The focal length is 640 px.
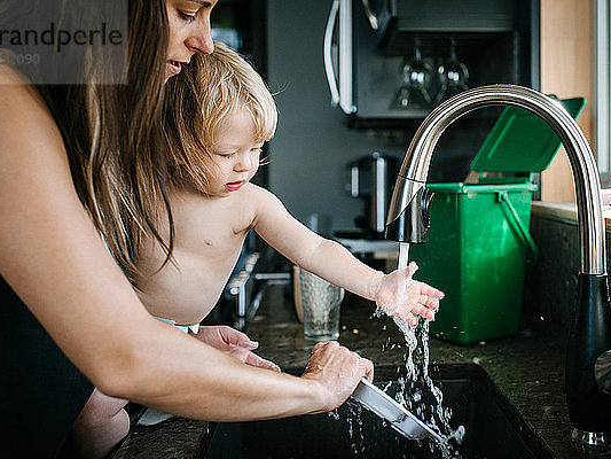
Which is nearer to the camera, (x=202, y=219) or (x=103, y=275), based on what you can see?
(x=103, y=275)

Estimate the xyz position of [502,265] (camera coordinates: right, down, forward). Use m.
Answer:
(0.40, 0.07, 1.31)

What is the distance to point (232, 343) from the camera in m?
1.17

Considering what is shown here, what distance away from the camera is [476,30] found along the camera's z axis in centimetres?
182

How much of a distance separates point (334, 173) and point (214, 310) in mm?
1336

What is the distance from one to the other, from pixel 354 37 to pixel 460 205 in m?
1.78

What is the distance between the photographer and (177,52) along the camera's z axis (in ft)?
2.57

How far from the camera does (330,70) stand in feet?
8.47

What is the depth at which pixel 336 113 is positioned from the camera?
323 cm

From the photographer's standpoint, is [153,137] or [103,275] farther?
[153,137]

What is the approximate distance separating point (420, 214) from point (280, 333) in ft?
2.30

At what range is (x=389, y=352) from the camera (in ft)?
4.10

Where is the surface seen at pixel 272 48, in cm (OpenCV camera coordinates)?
(-17, -90, 321)

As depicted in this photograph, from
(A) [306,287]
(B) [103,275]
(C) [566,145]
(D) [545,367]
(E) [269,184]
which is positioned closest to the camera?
(B) [103,275]

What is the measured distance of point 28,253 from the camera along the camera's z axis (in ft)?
1.82

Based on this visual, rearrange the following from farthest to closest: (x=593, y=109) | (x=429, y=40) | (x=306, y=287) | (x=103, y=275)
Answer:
(x=429, y=40) → (x=593, y=109) → (x=306, y=287) → (x=103, y=275)

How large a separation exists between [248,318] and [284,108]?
1.80 m

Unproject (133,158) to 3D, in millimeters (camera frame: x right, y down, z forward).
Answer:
(-207, -85, 771)

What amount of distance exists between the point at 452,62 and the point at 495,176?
2.59 feet

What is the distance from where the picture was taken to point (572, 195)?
1606mm

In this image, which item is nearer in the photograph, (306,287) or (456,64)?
(306,287)

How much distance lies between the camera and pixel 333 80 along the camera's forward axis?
261cm

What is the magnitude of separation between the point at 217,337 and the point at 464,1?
124 centimetres
